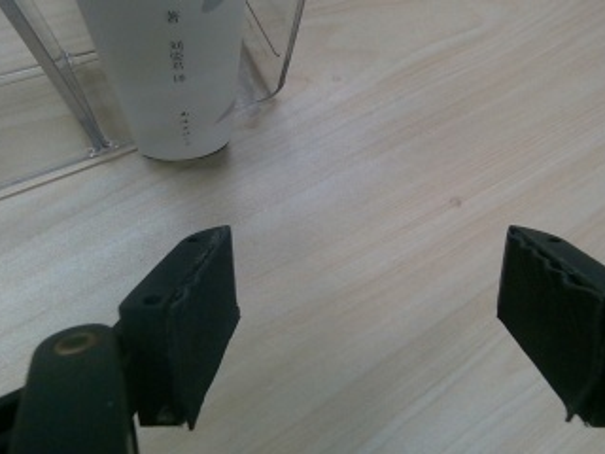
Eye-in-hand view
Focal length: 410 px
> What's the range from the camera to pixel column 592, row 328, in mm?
66mm
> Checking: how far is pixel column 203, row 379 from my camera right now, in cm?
8.0cm
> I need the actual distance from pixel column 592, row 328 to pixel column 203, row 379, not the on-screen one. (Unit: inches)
2.8in
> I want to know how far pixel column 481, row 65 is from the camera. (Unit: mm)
223mm
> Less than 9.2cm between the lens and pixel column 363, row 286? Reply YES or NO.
NO
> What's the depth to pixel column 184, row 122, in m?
0.141m
